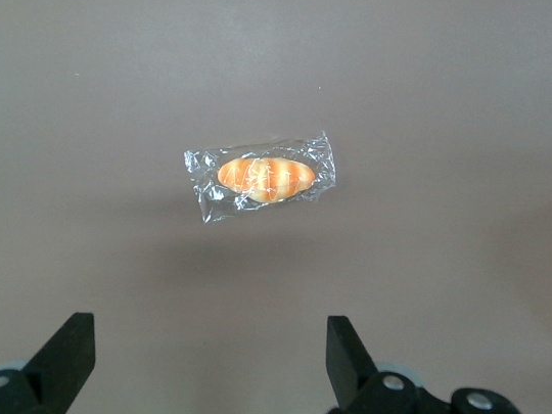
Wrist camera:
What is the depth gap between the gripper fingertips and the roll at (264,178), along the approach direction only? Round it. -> 39 centimeters
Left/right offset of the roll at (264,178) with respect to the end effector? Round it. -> 5 centimeters right
